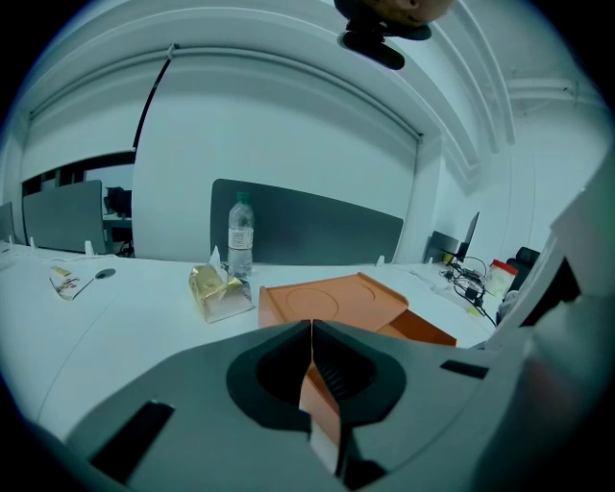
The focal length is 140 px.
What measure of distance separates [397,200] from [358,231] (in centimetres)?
66.1

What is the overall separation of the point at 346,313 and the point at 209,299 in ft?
0.722

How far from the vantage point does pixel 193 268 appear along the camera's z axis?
10.61 inches

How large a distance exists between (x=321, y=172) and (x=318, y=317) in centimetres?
71.6

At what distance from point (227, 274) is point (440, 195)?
137.1 cm

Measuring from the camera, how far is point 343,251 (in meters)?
0.576

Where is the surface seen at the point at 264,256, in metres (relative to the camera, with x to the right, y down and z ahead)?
(-0.144, 0.028, 0.462)

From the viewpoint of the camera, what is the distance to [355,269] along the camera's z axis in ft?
1.928

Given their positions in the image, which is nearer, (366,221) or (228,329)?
(228,329)

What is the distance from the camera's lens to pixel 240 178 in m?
0.587

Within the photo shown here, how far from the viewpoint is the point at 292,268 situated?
1.629 ft

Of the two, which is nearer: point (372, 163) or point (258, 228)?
point (258, 228)

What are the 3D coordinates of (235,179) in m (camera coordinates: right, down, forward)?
(-0.329, -0.308, 0.580)

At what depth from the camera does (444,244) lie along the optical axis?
984mm

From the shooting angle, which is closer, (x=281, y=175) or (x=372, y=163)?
(x=281, y=175)

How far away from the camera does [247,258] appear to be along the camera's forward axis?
36.3 centimetres

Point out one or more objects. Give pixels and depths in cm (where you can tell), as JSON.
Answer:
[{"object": "plastic water bottle", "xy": [238, 236]}, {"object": "box", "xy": [336, 302], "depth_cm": 23.5}]

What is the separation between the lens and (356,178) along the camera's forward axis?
0.789 m
